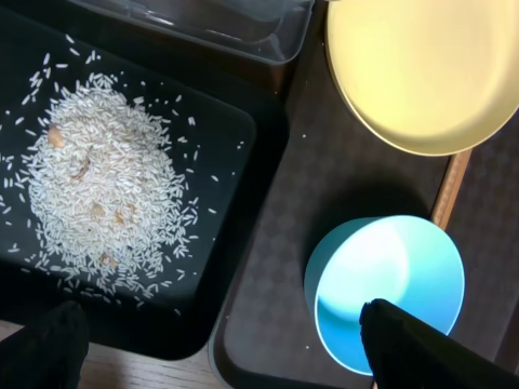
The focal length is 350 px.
The left/right gap between the gripper fingers and the light blue bowl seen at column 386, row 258 measures 13.9 cm to the right.
Relative to the jaws, the side-to-side position of the yellow plate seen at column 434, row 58 is 17.0 cm to the right.
Along where the gripper points, the separation between its tips and the yellow plate is 22.8 cm.
